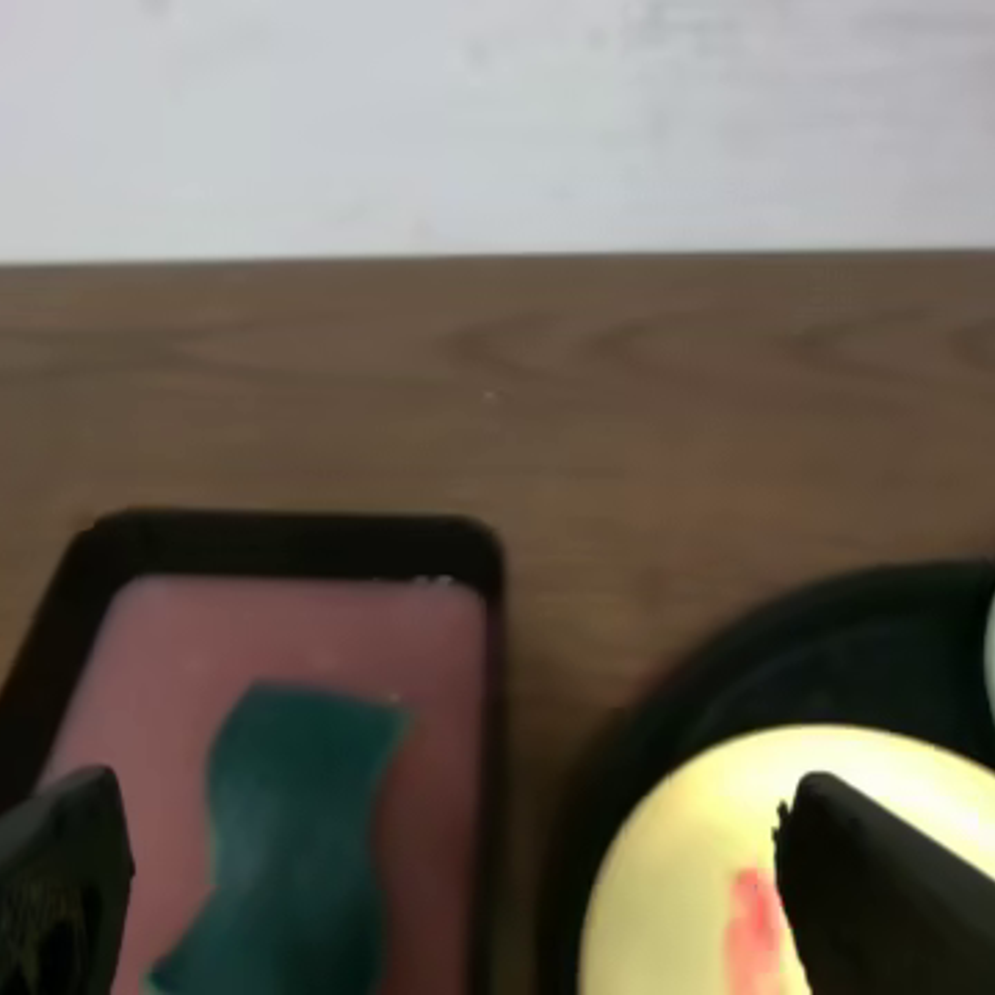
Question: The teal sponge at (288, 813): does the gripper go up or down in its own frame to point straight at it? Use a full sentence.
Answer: To aim directly at the teal sponge at (288, 813), the end effector must shift, in its own frame, down.

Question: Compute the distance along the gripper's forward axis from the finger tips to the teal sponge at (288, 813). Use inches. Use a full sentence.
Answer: The forward offset of the teal sponge at (288, 813) from the gripper's fingertips along the approach axis is 6.1 in.

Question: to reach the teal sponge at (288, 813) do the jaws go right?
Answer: No

